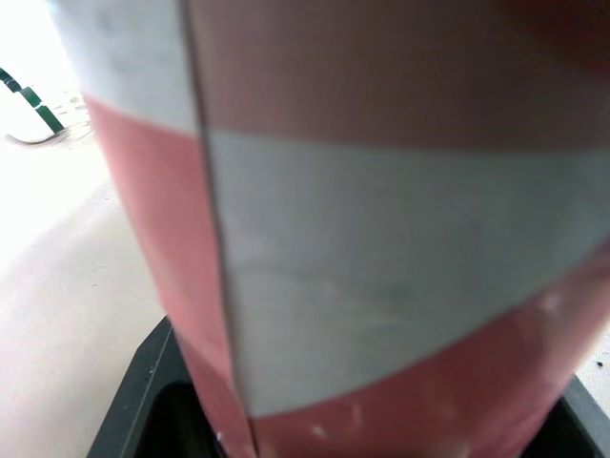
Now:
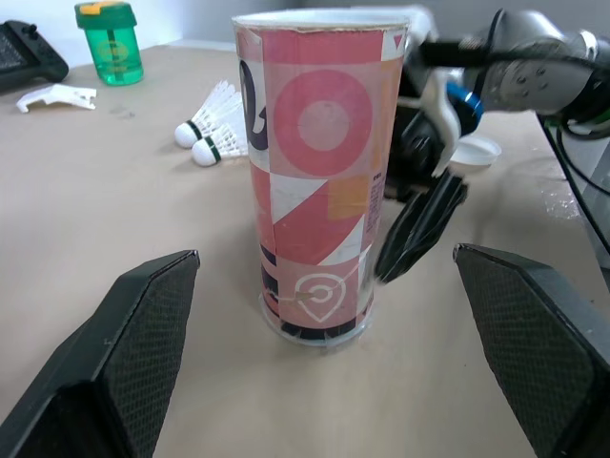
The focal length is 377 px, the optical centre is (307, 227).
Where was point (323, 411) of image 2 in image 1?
out of view
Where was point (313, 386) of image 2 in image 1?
out of view
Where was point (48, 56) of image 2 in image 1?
out of view
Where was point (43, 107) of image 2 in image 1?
out of view
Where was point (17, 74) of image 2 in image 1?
out of view
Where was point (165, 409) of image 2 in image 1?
on the gripper
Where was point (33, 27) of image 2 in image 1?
out of view
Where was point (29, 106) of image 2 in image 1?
out of view
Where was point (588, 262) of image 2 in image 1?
out of view
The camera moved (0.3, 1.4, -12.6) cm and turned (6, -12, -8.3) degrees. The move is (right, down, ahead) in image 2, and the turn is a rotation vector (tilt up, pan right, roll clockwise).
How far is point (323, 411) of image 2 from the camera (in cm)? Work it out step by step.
Same point in image 1: out of view, so can't triangulate
Estimated depth ≈ 15.2 cm
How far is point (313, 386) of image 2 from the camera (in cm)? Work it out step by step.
Same point in image 1: out of view, so can't triangulate
Estimated depth ≈ 16.0 cm
